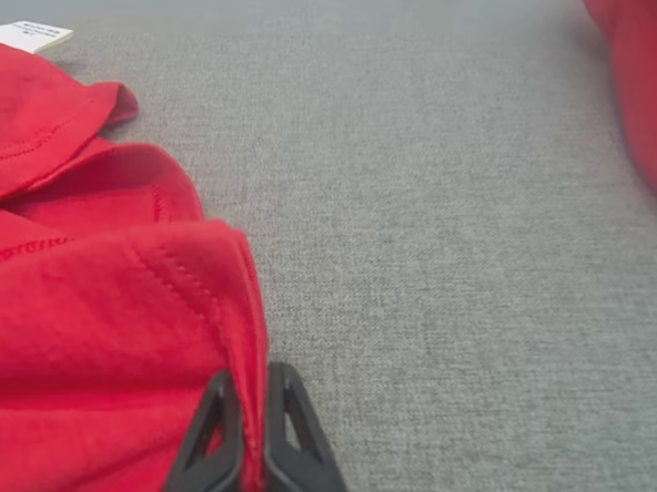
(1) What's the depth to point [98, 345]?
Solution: That's 4.5 in.
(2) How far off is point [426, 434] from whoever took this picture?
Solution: Approximately 4.8 in.
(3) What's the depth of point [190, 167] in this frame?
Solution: 7.7 in from the camera.
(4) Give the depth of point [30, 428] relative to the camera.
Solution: Point [30, 428] sits about 4.2 in away.
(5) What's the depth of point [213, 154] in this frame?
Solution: Depth: 7.9 in.
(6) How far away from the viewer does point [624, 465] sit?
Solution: It's about 4.7 in away.
